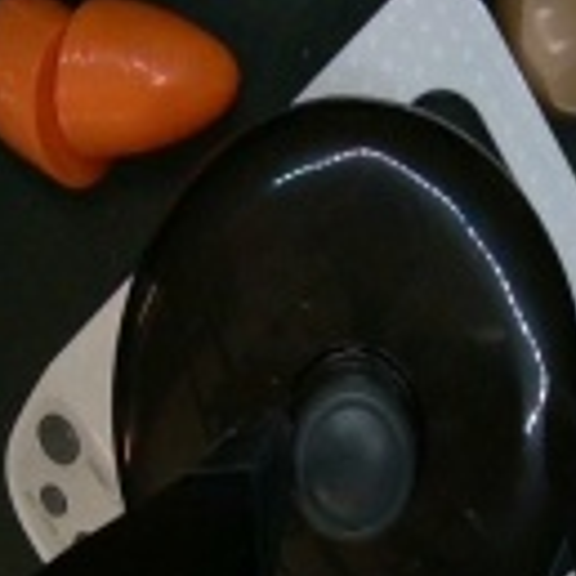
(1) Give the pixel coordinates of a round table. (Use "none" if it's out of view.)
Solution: none
